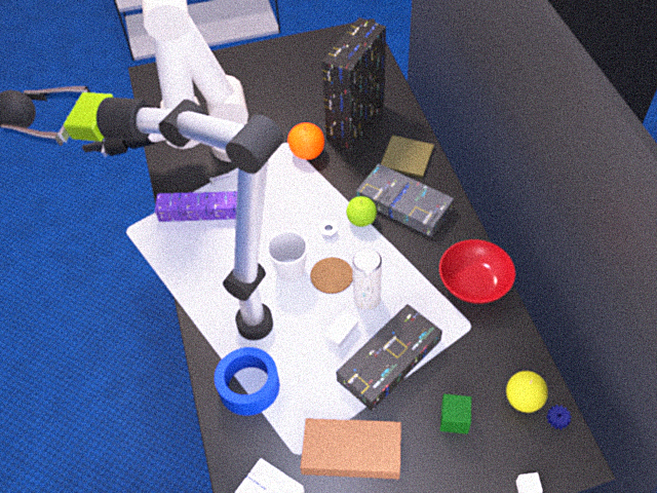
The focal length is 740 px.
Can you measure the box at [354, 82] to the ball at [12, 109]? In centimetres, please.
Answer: 65
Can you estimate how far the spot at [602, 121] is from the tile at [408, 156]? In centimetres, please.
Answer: 53
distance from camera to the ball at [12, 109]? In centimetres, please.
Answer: 123
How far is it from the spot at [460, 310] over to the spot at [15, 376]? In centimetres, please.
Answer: 150
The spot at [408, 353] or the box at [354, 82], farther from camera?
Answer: box at [354, 82]
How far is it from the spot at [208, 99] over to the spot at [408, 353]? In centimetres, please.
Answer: 66
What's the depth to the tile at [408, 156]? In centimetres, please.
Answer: 163
